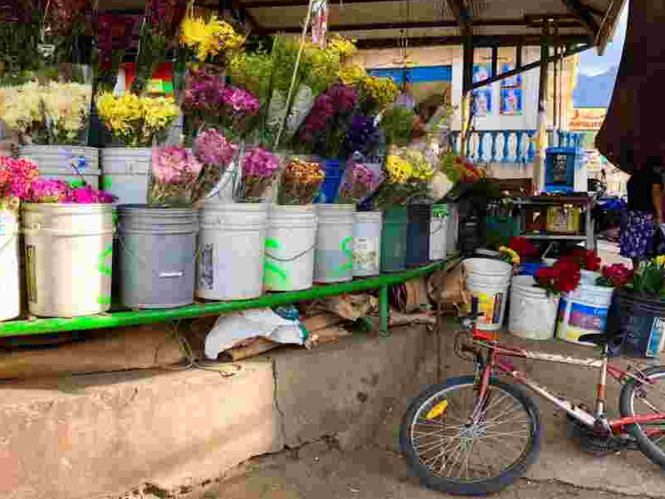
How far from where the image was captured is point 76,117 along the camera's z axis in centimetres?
301

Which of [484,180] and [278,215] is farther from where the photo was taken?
[484,180]

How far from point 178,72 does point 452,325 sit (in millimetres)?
2921

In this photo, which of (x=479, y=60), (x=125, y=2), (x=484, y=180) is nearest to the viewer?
(x=484, y=180)

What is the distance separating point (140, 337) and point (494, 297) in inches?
117

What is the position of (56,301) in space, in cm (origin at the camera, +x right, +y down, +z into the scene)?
(-121, 23, 271)

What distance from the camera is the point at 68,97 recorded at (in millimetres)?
2952

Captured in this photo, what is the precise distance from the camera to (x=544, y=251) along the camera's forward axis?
25.7 ft

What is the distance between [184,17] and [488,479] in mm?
2996

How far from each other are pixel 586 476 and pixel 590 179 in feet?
39.8

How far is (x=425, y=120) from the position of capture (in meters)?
5.15

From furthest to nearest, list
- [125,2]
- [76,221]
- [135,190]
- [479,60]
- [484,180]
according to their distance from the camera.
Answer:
[479,60], [125,2], [484,180], [135,190], [76,221]

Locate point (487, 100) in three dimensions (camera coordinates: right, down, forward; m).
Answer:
(3.72, -3.56, 14.53)

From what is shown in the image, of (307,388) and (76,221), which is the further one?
(307,388)

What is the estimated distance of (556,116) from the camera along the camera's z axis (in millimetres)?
15253

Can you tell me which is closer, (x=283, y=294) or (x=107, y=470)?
(x=107, y=470)

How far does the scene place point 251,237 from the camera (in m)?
3.15

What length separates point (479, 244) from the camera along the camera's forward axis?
6498 mm

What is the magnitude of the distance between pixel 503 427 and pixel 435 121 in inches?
96.5

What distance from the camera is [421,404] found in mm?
3338

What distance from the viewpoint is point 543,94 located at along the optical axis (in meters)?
12.2

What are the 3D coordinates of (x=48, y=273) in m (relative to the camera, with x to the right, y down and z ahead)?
(-1.23, 0.11, 2.70)

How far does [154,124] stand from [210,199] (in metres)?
0.49
